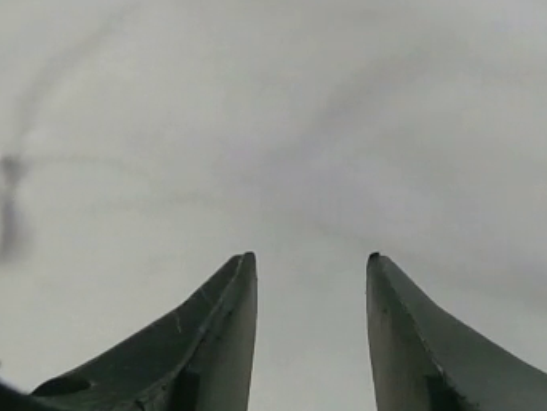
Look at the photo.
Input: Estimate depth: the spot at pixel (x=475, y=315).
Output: 220mm
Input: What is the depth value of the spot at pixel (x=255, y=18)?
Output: 213mm
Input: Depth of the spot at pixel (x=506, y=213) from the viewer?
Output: 209mm
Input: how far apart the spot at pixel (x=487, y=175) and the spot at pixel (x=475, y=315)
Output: 51mm
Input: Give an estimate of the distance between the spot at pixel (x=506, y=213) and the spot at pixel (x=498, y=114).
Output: 34mm
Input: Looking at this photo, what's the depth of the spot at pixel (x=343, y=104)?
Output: 213mm
